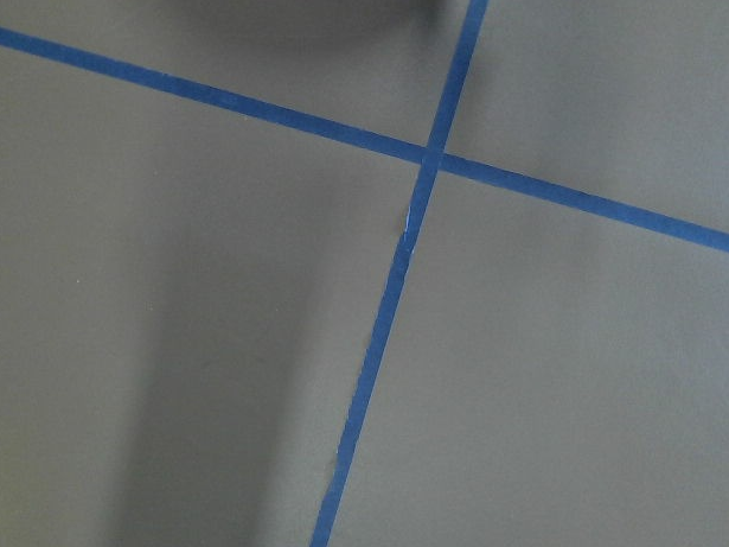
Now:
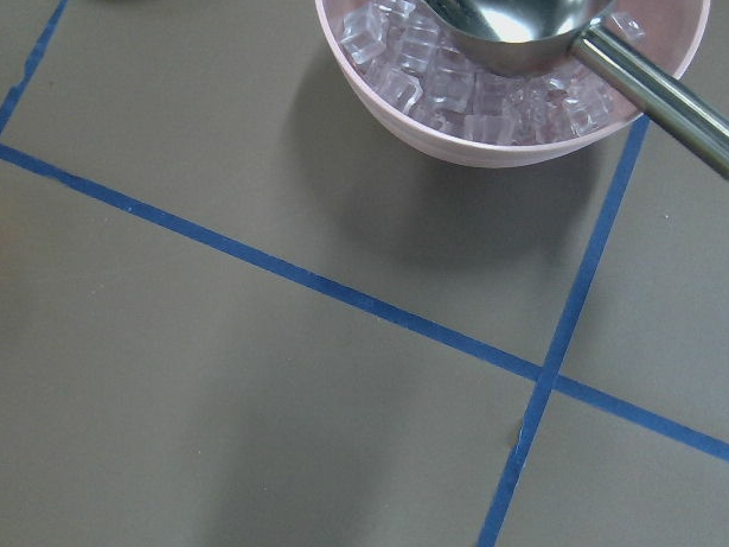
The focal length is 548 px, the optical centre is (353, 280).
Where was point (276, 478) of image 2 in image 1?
[162, 297]
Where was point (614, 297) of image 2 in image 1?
[500, 61]
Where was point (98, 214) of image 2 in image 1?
out of view
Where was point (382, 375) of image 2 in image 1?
[257, 178]
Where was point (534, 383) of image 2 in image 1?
[418, 166]
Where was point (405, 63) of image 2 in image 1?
out of view
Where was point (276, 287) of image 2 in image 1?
[130, 96]
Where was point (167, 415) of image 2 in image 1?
[37, 248]
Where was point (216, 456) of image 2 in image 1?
[96, 283]
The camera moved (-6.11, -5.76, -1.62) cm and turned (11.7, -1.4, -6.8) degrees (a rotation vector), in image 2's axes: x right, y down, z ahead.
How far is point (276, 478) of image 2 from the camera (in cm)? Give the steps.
Same point in image 1: (162, 297)
Lens distortion: small
With the camera's turn undone = (162, 297) rotated by (-11.7, 1.4, 6.8) degrees = (165, 388)
Parallax in x = 165 - 276 = -111 px
Pixels from centre = 165 - 353 = -188 px
Depth = (focal length × move right - pixels from centre × move ahead) / parallax = (548 × (-6.11) - (-188) × (-1.62)) / (-111) = (-3348.28 - 304.56) / (-111) = -3652.84 / (-111) = 32.9 cm
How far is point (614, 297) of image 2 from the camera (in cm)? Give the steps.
Same point in image 1: (500, 61)
Lens distortion: small
With the camera's turn undone = (500, 61) rotated by (-11.7, 1.4, 6.8) degrees = (523, 200)
Parallax in y = 200 - 297 = -97 px
Pixels from centre = 200 - 280 = -80 px
Depth = (focal length × move down - pixels from centre × move ahead) / parallax = (548 × (-5.76) - (-80) × (-1.62)) / (-97) = (-3156.48 - 129.6) / (-97) = -3286.08 / (-97) = 33.9 cm
